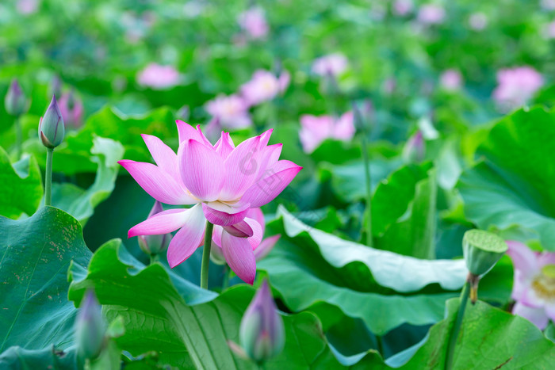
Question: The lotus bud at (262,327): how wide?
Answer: 42 mm

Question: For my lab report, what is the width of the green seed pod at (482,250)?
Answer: 51 mm

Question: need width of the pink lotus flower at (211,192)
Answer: 176 mm

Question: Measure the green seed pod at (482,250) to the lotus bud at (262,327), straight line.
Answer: 305 mm

